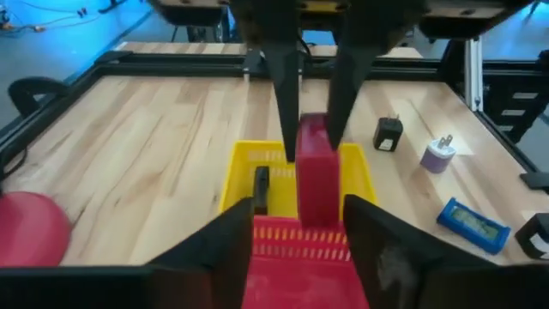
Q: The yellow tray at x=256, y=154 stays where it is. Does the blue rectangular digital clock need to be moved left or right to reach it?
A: left
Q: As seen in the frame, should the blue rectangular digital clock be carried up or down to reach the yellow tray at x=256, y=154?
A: up
